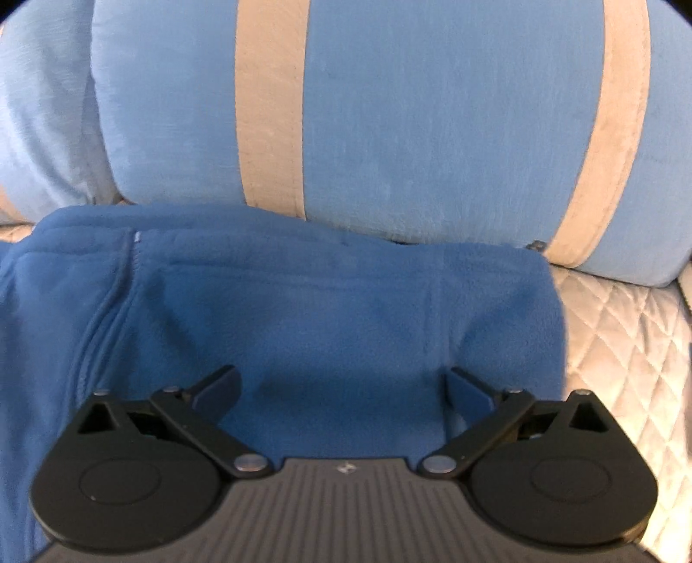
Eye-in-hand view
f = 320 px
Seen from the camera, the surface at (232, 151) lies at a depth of 19.2 cm.
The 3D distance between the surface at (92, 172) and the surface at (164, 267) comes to 15.9 cm.
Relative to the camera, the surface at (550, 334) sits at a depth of 15.7 cm.
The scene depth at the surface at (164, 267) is 18.1 cm.
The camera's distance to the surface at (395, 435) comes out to 12.3 cm.
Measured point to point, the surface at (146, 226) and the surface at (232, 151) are 8.2 cm apart.
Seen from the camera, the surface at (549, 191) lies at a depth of 17.8 cm.
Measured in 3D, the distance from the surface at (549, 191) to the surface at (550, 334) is 9.8 cm.
